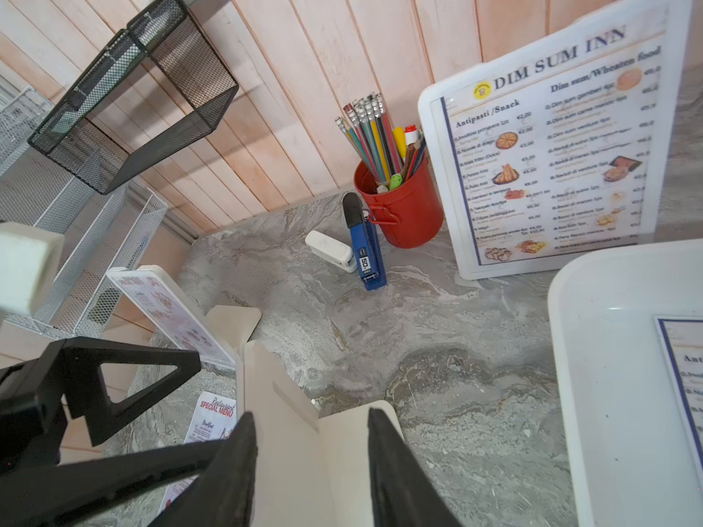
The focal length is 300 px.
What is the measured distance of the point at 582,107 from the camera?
0.263 metres

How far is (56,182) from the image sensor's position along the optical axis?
1.618 ft

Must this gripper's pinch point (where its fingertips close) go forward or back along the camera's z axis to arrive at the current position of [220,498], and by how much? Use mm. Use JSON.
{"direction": "back", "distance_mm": 35}

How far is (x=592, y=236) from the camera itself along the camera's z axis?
32.8 cm

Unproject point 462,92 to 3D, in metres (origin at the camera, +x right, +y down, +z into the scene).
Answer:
(0.095, -0.141, 0.273)

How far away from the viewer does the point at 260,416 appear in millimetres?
198

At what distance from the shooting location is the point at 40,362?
0.444 feet

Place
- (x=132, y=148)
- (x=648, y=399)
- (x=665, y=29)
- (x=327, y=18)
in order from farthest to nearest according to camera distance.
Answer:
(x=132, y=148) → (x=327, y=18) → (x=648, y=399) → (x=665, y=29)

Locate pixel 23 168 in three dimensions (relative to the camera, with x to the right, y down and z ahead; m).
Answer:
(-0.587, -0.159, 0.453)

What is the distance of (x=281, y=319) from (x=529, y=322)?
358 mm

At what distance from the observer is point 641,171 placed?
28.4 cm

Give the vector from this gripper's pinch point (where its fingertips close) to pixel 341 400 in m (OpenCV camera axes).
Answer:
(-0.005, 0.118, 0.296)

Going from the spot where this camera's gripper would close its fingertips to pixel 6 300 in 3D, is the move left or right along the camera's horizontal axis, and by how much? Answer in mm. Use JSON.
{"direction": "left", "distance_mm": 120}

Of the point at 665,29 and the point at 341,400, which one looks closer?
the point at 665,29

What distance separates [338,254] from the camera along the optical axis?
18.67 inches

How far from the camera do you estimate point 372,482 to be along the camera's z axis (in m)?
0.093

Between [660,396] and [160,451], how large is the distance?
0.369m

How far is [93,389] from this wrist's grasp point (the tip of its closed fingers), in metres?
0.160

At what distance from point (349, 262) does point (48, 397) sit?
39.5 centimetres

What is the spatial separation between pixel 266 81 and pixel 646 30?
17.85 inches

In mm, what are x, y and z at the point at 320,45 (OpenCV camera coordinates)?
(-50, -308, 440)

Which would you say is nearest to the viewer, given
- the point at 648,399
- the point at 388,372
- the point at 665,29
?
the point at 665,29

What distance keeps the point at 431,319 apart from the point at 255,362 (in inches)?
9.85

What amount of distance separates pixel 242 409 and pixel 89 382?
9.3cm

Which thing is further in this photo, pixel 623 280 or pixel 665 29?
pixel 623 280

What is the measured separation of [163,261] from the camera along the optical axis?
0.730m
